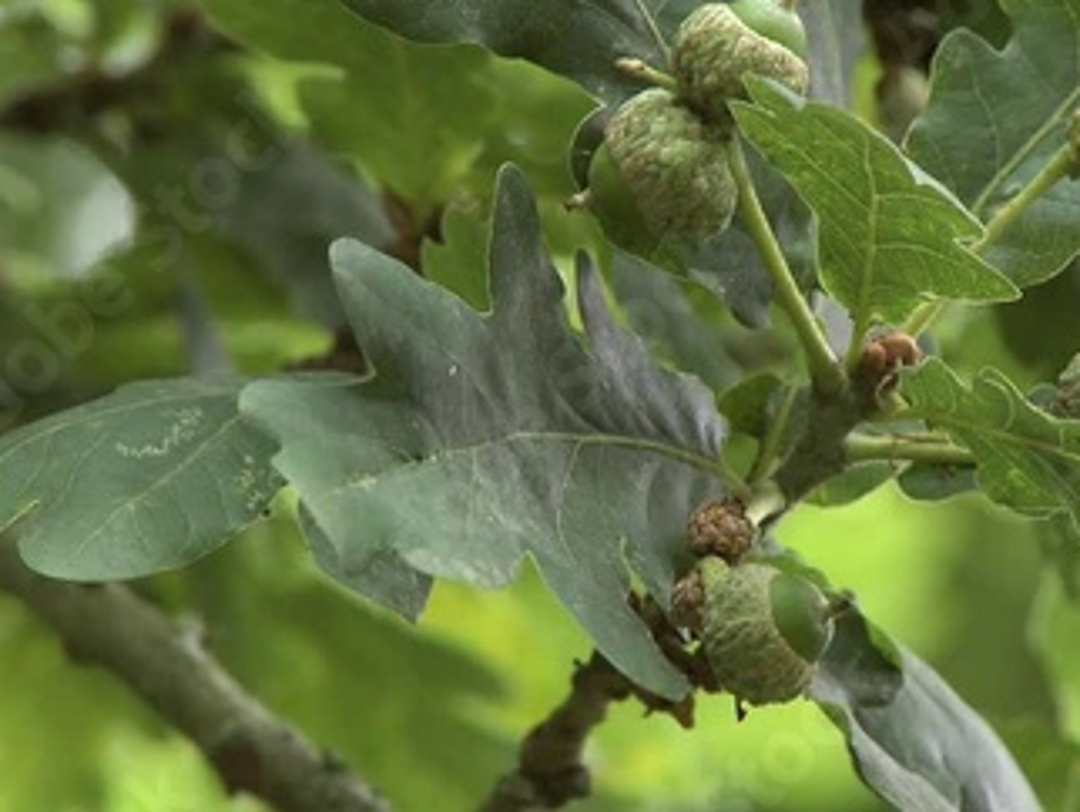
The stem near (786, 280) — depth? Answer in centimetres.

47.4 centimetres.

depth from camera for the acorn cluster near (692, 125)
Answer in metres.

0.465 metres.

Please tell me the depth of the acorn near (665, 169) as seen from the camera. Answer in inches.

18.2 inches.

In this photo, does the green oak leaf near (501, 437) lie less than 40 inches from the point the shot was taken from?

Yes.

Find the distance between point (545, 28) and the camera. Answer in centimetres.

49.1 centimetres.

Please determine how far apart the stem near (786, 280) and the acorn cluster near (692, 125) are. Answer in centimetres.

2.2 centimetres.

